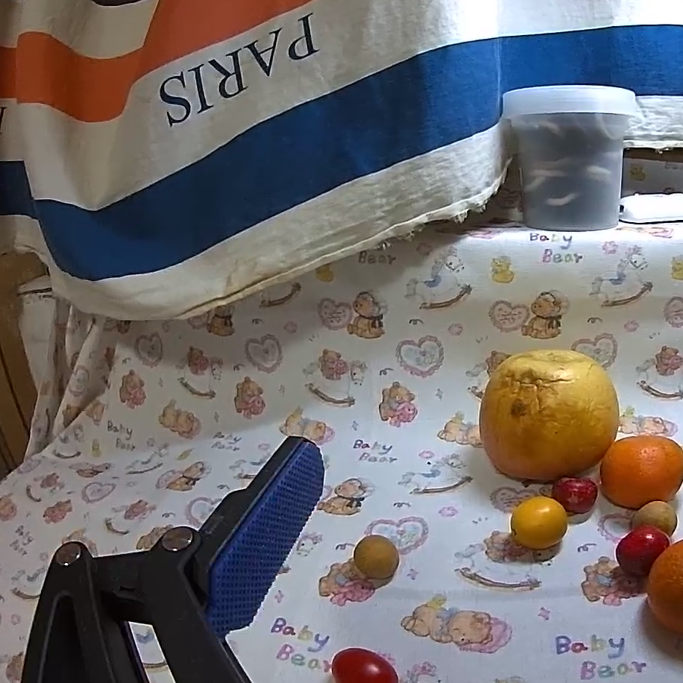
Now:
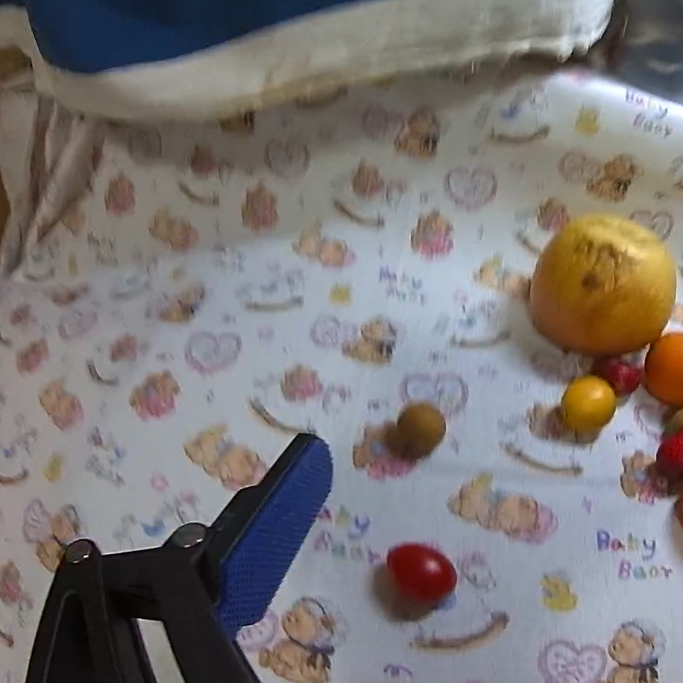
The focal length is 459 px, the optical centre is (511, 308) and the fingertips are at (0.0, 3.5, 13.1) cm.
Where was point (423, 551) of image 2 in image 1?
[365, 655]
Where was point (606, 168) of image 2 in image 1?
[533, 308]
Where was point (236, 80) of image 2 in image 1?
[205, 284]
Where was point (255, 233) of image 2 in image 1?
[248, 420]
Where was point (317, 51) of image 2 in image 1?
[260, 254]
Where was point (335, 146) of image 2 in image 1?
[301, 337]
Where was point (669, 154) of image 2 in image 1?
[587, 278]
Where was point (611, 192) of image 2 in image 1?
[546, 329]
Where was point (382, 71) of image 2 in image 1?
[312, 263]
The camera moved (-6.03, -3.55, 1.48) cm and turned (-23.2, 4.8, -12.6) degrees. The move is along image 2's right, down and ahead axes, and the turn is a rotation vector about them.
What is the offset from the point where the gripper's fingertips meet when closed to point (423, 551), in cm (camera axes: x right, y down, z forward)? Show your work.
In image 1: (365, 655)
Lens distortion: too large to triangulate
Depth ≈ 15.4 cm
Right of the camera ≈ -3.3 cm
Down from the camera ≈ 9.2 cm
Offset = (right, down, depth) − fingertips = (-3.3, 9.2, 15.4) − (0.0, 3.5, 13.1) = (-3.3, 5.7, 2.3) cm
Between the fingers? no
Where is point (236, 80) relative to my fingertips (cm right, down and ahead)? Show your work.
In image 1: (205, 284)
Lens distortion: too large to triangulate
Depth ≈ 19.3 cm
Right of the camera ≈ -14.9 cm
Down from the camera ≈ -12.4 cm
Offset = (right, down, depth) − fingertips = (-14.9, -12.4, 19.3) − (0.0, 3.5, 13.1) = (-14.9, -15.9, 6.2) cm
Between the fingers? no
